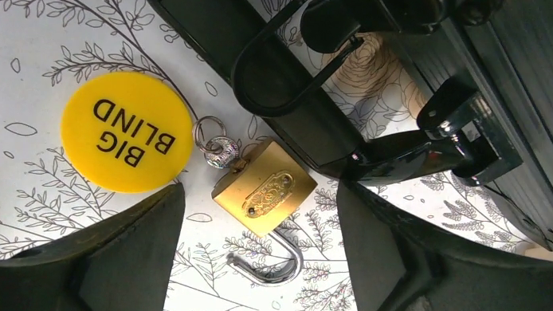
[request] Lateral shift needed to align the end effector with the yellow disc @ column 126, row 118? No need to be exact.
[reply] For the fingers to line up with the yellow disc @ column 126, row 118, the hand should shift 5 centimeters left.
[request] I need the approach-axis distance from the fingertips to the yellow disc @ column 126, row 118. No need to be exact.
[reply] The axial distance from the jaws to the yellow disc @ column 126, row 118 is 1 centimeter.
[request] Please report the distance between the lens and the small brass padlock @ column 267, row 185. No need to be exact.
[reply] From where the picture was taken, the small brass padlock @ column 267, row 185 is about 15 centimeters away.
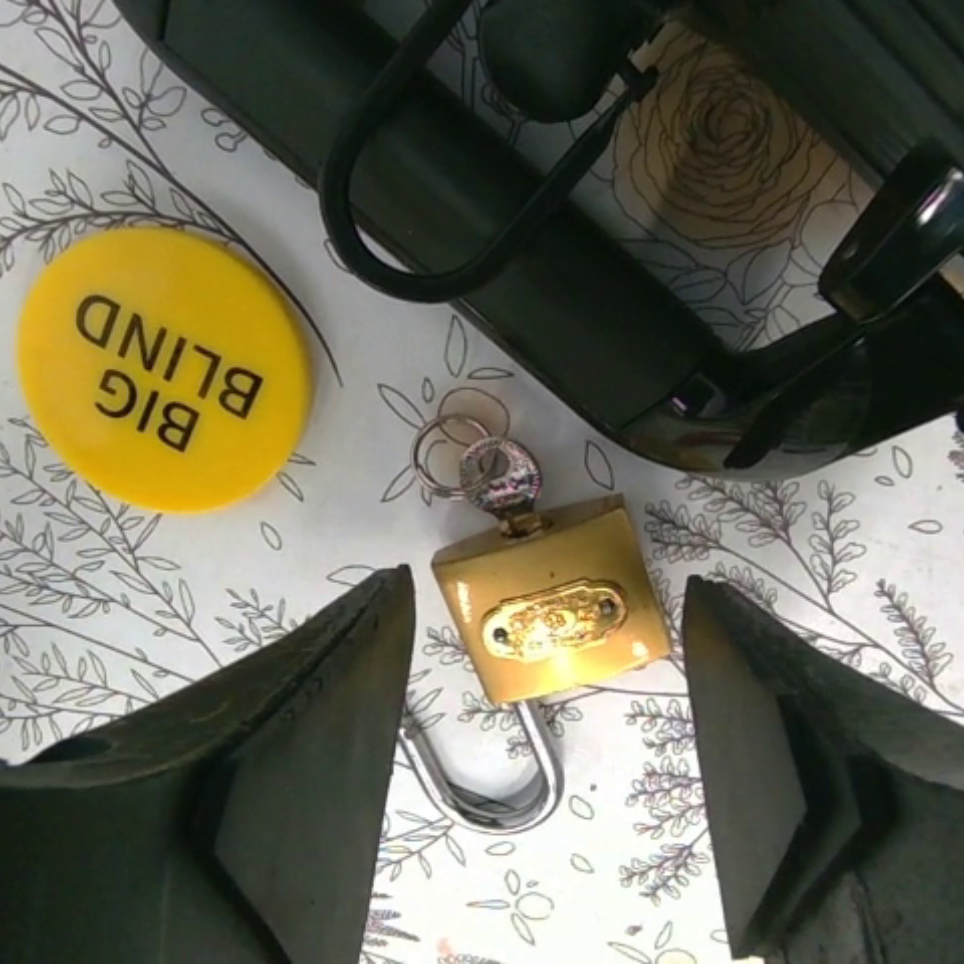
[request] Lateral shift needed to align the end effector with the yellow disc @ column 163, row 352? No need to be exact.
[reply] For the fingers to line up with the yellow disc @ column 163, row 352, the hand should shift 6 centimeters left.
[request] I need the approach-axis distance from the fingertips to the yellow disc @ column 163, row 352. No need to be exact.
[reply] The axial distance from the jaws to the yellow disc @ column 163, row 352 is 3 centimeters.
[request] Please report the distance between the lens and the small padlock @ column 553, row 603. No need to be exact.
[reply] From where the picture was taken, the small padlock @ column 553, row 603 is about 15 centimeters away.
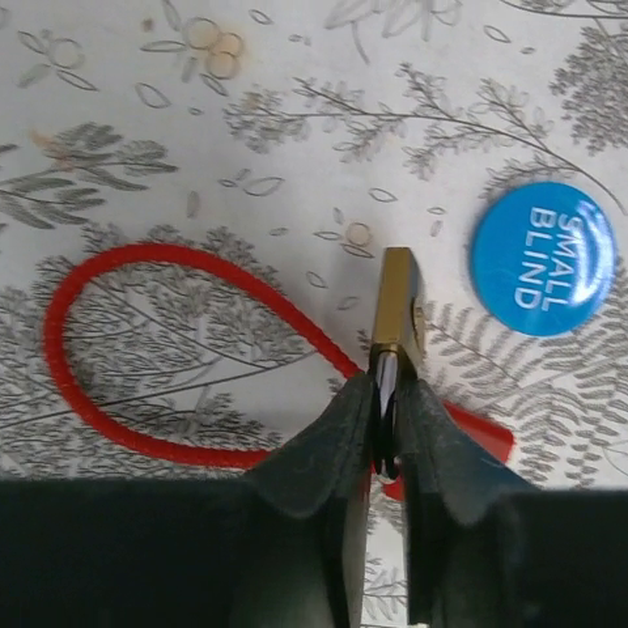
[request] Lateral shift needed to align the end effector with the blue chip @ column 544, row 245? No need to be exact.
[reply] For the fingers to line up with the blue chip @ column 544, row 245, the hand should shift 5 centimeters right.
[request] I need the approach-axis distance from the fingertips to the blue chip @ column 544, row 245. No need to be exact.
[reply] The axial distance from the jaws to the blue chip @ column 544, row 245 is 5 centimeters.
